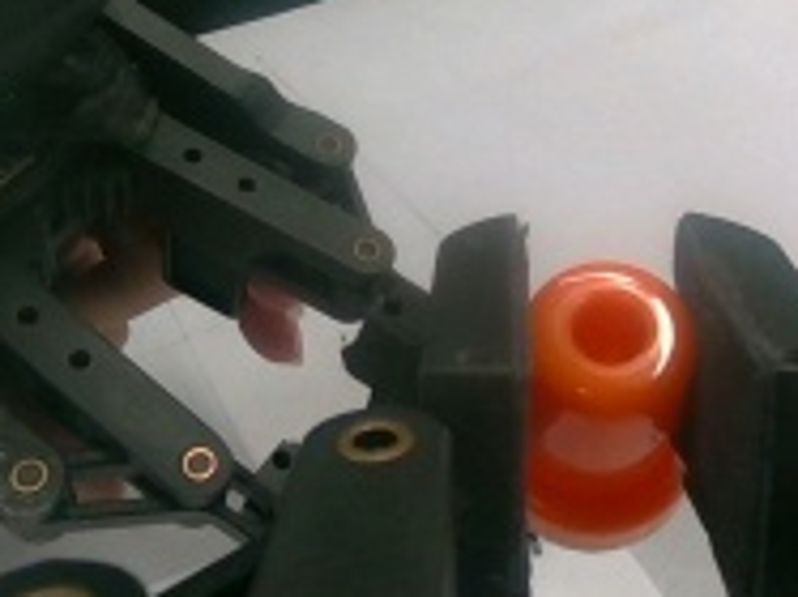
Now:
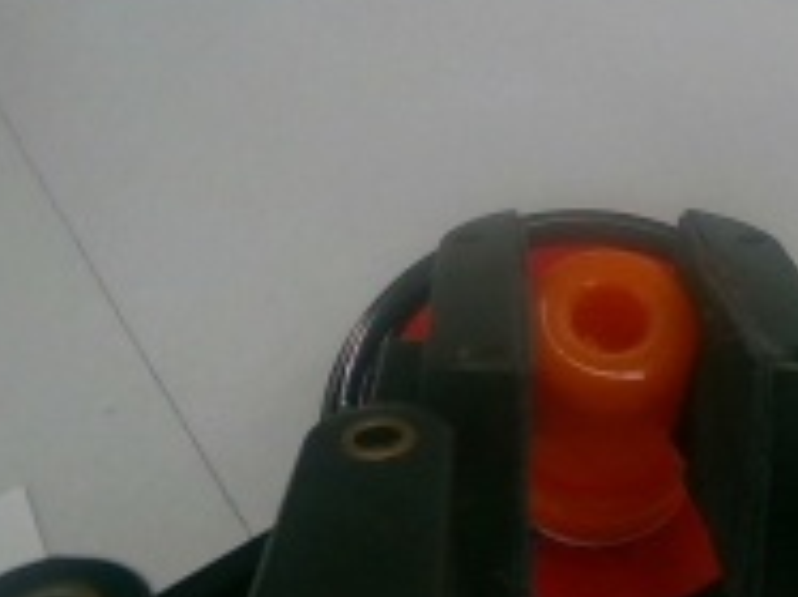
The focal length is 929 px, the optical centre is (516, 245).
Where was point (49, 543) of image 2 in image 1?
hidden
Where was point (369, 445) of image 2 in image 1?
on the gripper
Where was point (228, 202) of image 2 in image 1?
hidden
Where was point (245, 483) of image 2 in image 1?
hidden
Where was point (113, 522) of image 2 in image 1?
hidden
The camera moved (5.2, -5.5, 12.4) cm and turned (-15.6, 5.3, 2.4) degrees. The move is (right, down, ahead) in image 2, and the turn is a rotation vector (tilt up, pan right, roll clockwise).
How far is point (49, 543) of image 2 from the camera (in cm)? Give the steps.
In image 1: hidden, so can't triangulate
Depth: about 12.6 cm
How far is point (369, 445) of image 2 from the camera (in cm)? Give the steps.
In image 1: it moves with the camera, so can't triangulate
Depth: about 7.2 cm
